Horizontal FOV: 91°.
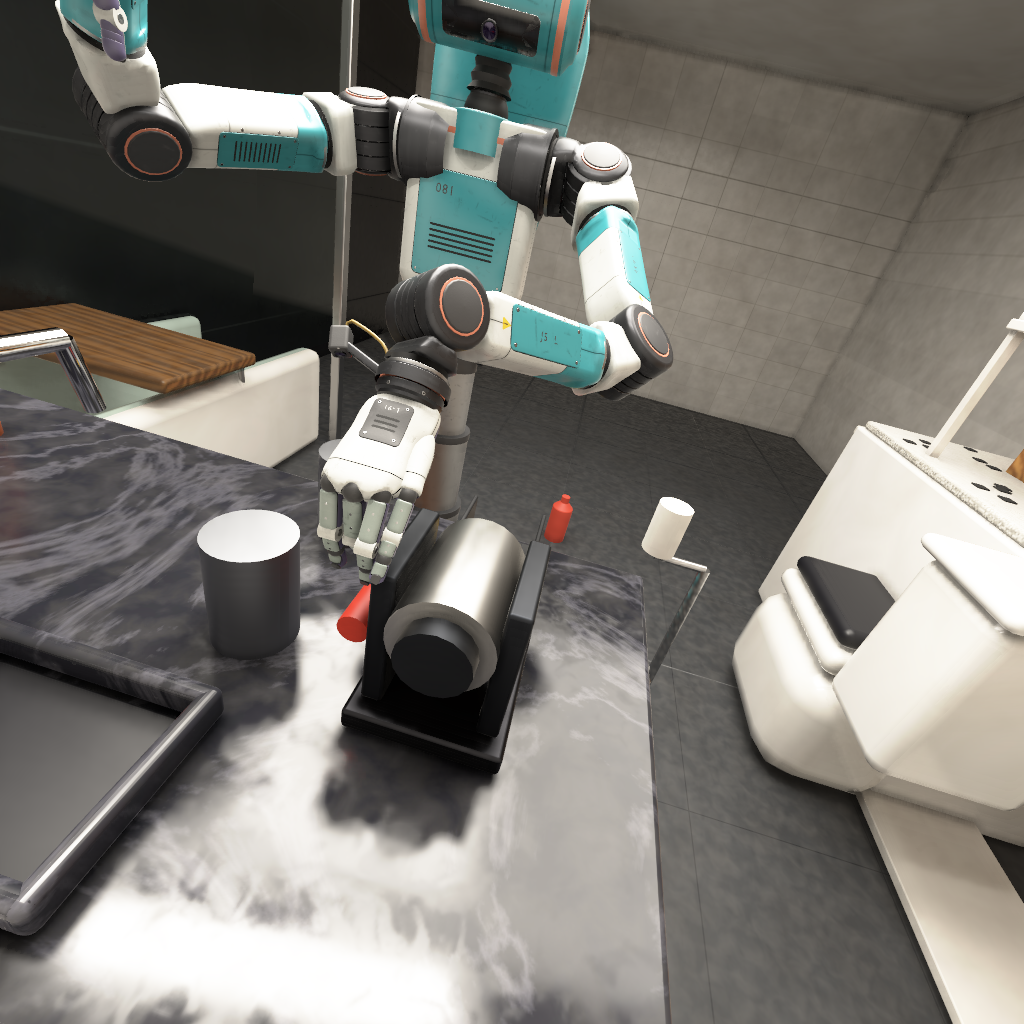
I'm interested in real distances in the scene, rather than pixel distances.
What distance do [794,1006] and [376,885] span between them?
128.7 cm

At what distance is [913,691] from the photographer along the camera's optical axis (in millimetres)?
1064

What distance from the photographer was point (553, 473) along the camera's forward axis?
10.340 ft

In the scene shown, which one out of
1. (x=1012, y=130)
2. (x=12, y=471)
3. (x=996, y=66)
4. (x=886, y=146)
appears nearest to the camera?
(x=12, y=471)

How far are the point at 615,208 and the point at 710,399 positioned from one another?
4850 millimetres

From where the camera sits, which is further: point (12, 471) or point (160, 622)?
point (12, 471)

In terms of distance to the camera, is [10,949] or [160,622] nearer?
[10,949]

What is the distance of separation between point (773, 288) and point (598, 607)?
196.37 inches

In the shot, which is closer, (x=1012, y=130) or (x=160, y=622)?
(x=160, y=622)

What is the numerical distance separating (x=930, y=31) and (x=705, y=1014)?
15.168ft

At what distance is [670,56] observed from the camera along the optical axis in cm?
396.5

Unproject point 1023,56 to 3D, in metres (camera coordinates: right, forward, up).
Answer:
(2.920, 2.835, 2.601)

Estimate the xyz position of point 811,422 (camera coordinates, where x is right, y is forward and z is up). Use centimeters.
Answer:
(294.4, 488.0, 88.0)

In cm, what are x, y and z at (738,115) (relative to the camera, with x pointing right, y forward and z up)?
(185.0, 405.4, 323.8)

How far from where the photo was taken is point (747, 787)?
1.524m

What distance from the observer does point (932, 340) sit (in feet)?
11.435

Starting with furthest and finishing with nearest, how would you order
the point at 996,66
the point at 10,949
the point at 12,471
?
the point at 996,66
the point at 12,471
the point at 10,949

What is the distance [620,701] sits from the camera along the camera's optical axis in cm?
58.1

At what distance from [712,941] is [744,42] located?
5.085m

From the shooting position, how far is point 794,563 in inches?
87.02

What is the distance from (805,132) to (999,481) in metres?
3.929

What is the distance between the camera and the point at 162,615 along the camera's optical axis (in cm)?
54.5

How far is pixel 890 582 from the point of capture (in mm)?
1601
